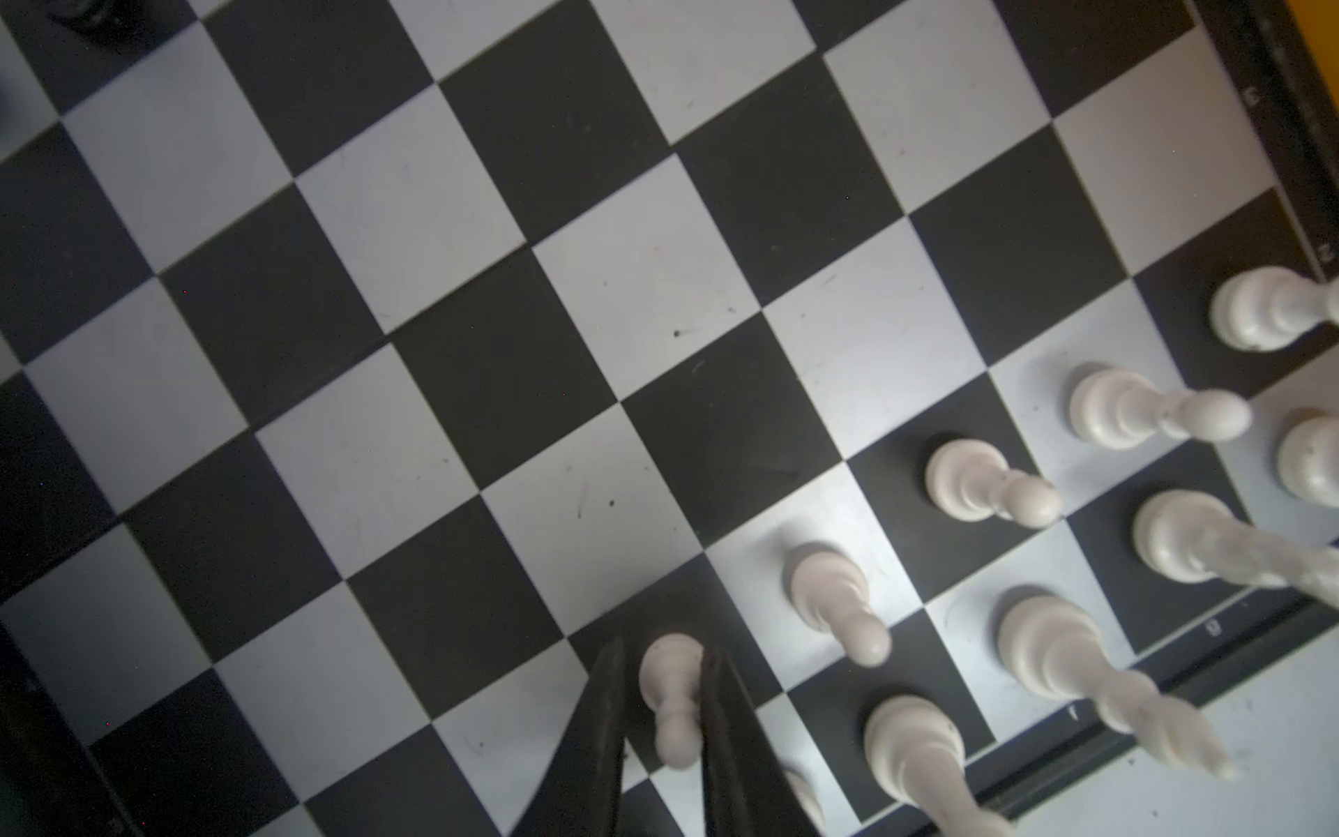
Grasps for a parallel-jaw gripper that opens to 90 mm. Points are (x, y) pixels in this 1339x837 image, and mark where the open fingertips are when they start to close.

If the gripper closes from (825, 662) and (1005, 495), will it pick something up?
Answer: No

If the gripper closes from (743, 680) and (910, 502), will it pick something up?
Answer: Yes

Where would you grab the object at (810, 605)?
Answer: [[816, 727], [840, 471]]

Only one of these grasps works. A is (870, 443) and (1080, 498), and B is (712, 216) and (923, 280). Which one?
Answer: A

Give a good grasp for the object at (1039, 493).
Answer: [[940, 566], [996, 392]]

